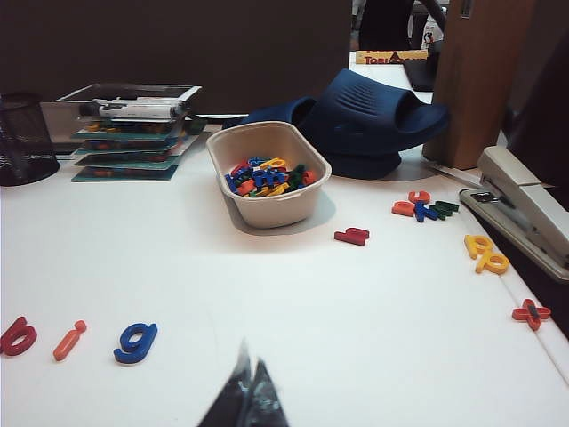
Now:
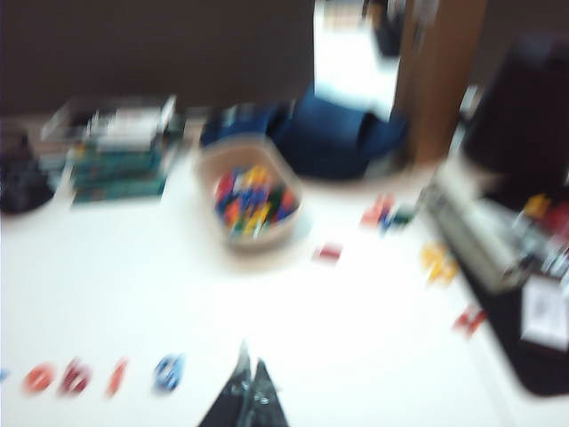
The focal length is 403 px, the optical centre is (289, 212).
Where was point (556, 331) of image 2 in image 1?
out of view
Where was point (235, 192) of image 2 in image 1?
[252, 172]
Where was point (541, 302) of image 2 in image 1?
out of view
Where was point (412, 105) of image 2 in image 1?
[451, 95]
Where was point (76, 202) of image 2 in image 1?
[77, 178]
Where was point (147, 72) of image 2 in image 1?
[174, 67]
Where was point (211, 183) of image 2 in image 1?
[225, 166]
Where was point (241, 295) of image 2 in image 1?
[245, 265]
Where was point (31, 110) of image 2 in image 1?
[52, 100]
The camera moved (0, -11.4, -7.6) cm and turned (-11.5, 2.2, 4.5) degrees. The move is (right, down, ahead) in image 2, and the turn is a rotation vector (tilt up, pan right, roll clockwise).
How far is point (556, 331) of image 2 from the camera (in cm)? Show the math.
Match in image 1: out of view, so can't triangulate
Depth by eye: about 37.1 cm
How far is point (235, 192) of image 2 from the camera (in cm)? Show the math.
Match in image 1: (252, 172)
Lens distortion: small
Without the rotation = (252, 172) rotated by (11.5, -2.2, -4.5) degrees = (228, 91)
Disparity in y = 91 - 192 = -101 px
Pixels from centre = 91 - 212 = -121 px
Depth = (focal length * move down - pixels from centre * move ahead) / disparity = (403 * (-11.4) - (-121) * (-7.6)) / (-101) = (-4594.2 - 919.6) / (-101) = -5513.8 / (-101) = 54.6 cm
